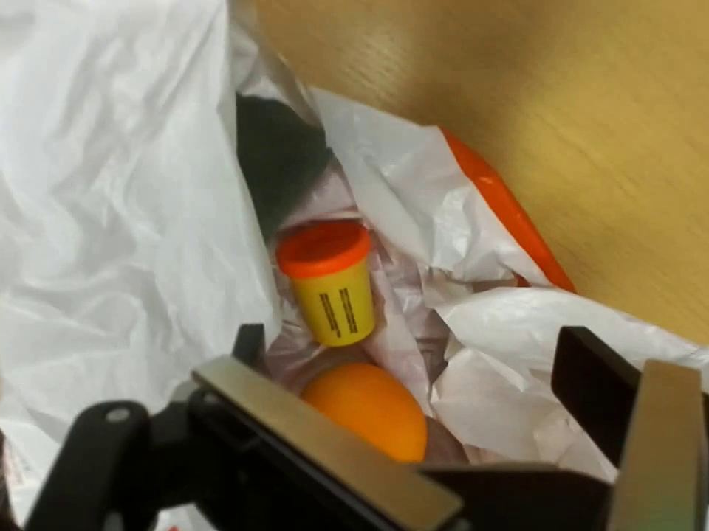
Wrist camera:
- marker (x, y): Not in frame.
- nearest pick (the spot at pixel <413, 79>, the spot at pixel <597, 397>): spot at pixel <597, 397>
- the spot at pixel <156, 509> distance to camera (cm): 10.7
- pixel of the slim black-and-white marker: Not in frame.
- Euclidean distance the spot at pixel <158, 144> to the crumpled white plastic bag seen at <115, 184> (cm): 2.2
